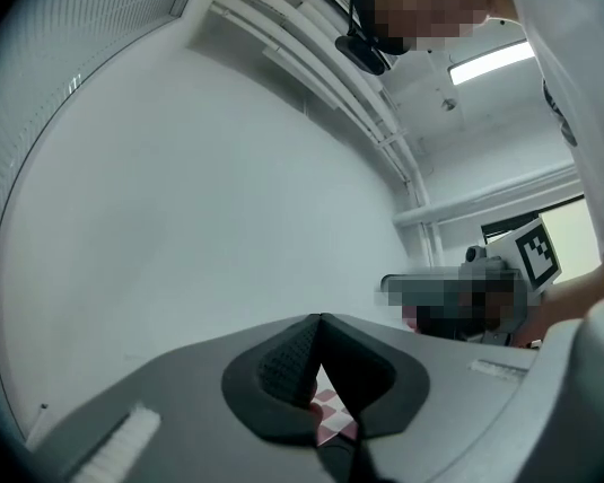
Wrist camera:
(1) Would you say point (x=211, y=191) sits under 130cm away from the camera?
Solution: yes
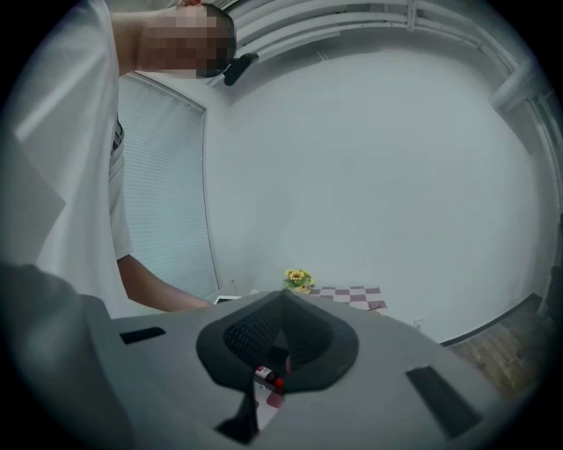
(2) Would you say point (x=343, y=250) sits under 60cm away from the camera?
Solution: no
